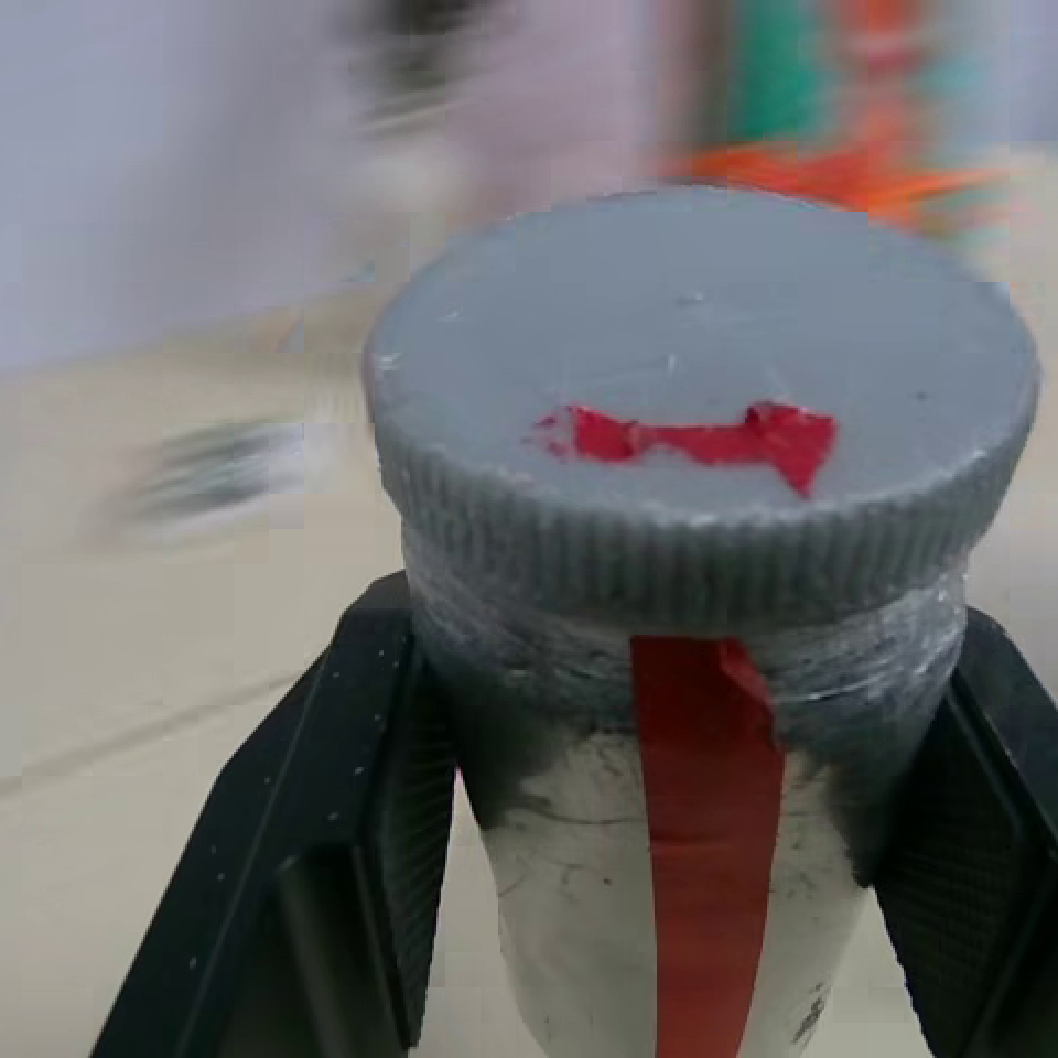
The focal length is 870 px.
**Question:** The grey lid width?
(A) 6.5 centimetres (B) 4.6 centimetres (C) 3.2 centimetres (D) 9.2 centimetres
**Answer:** B

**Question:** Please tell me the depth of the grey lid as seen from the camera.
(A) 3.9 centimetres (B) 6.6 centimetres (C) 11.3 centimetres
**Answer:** B

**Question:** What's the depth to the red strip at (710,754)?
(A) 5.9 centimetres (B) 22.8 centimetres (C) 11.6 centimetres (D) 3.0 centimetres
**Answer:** A

